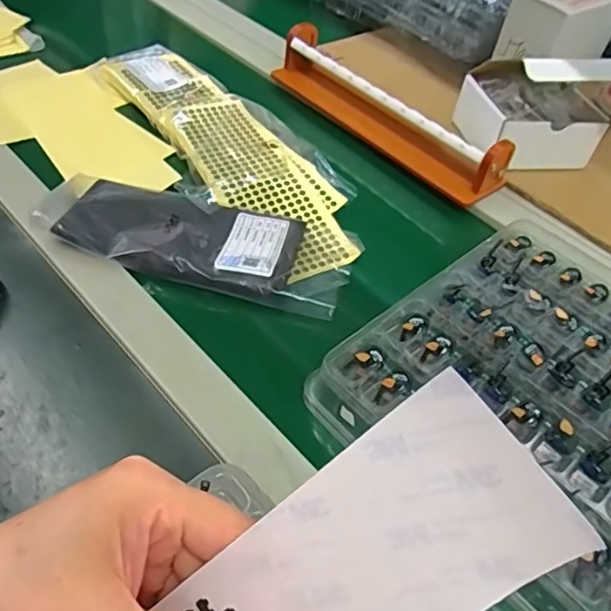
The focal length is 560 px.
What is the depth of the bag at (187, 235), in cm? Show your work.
Edges: (39, 205), (293, 264)
Physical size ≈ 21.5 cm
Apparent size = √((293 − 39)² + (264 − 205)²) = 261 px
Distance from the camera = focal length × physical size / apparent size = 560 × 21.5 / 261 = 46.1 cm
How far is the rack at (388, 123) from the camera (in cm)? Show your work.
Edges: (285, 55), (504, 184)
Physical size ≈ 27.2 cm
Apparent size = √((504 − 285)² + (184 − 55)²) = 254 px
Distance from the camera = focal length × physical size / apparent size = 560 × 27.2 / 254 = 60.0 cm
